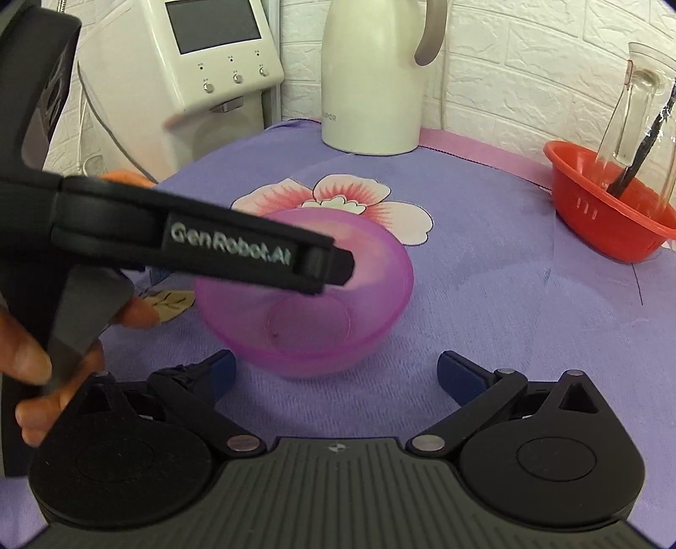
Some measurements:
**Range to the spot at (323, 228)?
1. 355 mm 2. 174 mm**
2. 174 mm

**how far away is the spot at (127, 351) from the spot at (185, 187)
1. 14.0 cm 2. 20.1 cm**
2. 20.1 cm

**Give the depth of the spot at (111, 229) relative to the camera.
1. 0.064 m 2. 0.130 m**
1. 0.064 m

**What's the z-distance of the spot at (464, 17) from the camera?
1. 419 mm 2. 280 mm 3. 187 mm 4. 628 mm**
2. 280 mm

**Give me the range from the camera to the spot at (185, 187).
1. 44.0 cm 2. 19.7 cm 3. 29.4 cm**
3. 29.4 cm

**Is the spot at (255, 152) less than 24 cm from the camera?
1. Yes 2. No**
2. No

